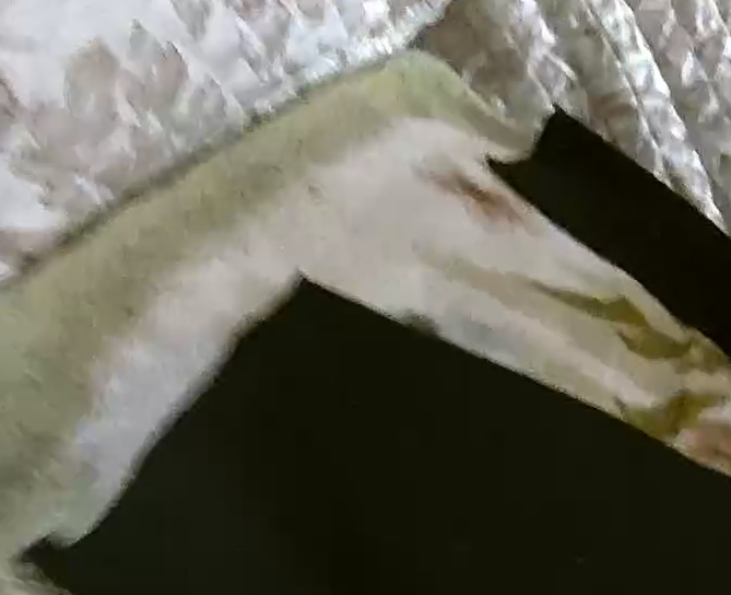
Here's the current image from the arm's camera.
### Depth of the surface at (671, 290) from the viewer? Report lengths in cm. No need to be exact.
32

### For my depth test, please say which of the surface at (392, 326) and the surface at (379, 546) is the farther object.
surface at (392, 326)

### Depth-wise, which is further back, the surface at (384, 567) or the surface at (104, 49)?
surface at (104, 49)

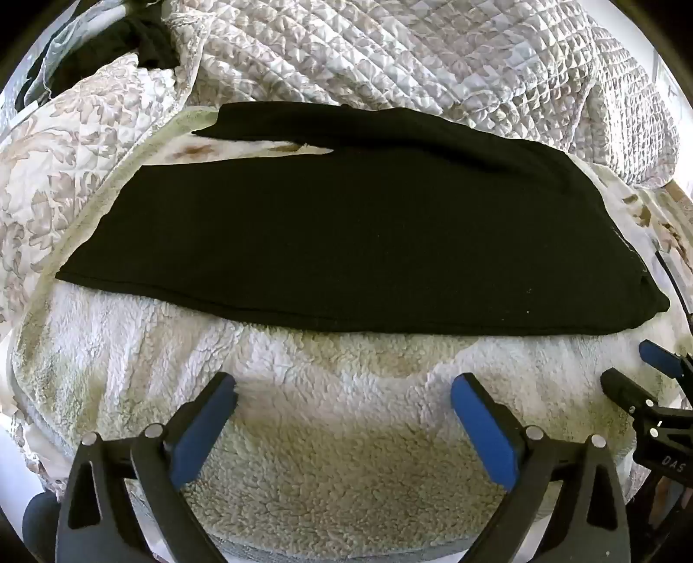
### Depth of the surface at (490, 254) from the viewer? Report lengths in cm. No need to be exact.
15

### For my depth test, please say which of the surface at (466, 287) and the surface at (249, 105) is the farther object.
surface at (249, 105)

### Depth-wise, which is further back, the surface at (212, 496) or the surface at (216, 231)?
surface at (216, 231)

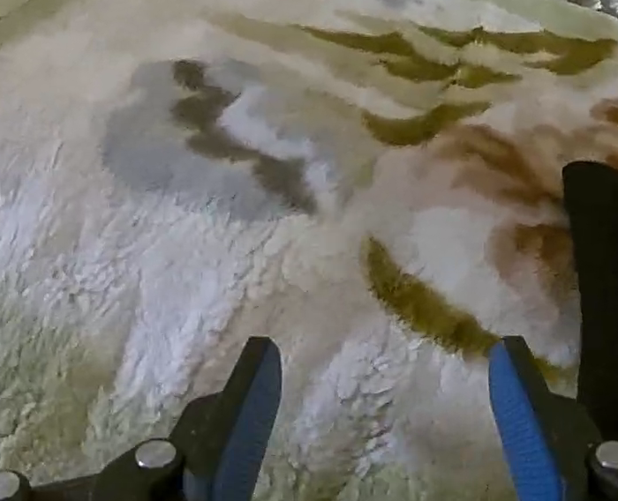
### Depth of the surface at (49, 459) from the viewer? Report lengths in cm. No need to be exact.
11

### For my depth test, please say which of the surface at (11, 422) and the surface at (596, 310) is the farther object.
surface at (596, 310)

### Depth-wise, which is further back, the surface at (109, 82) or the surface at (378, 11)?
surface at (378, 11)

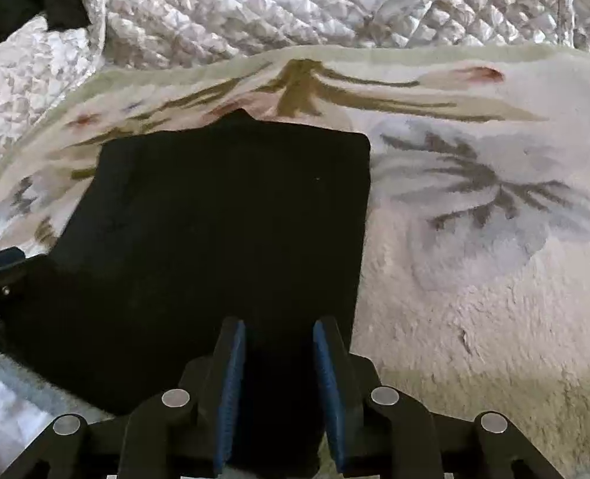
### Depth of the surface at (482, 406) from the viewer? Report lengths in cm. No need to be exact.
12

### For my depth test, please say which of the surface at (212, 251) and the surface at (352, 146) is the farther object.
surface at (352, 146)

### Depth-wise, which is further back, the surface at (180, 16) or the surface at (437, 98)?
surface at (180, 16)

